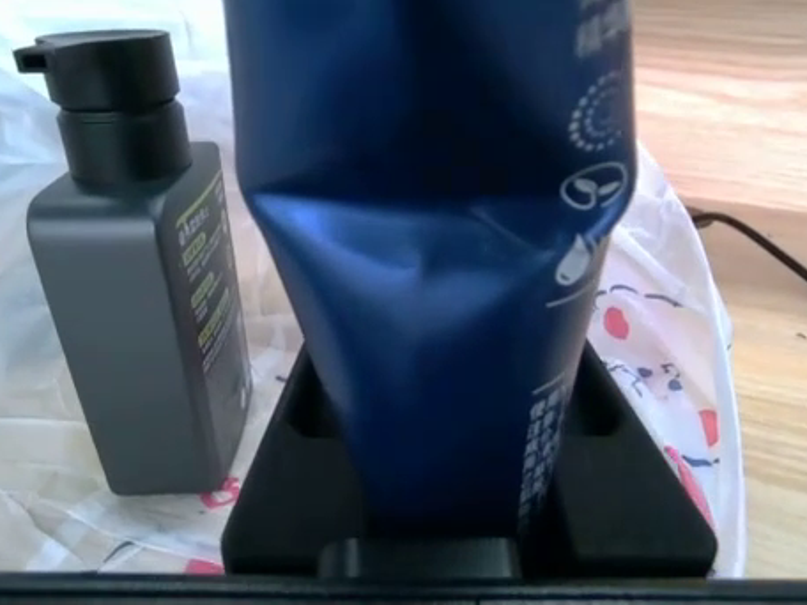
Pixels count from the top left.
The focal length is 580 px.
> Give the 3D coordinates of the grey bottle relative to the camera origin, in cm, with the axis convention x right, y down, z forward.
[-6.4, 1.0, 14.7]
> x, y, z in cm of the blue tube relative to the camera (x right, y down, z forward)?
[0.3, -0.4, 5.2]
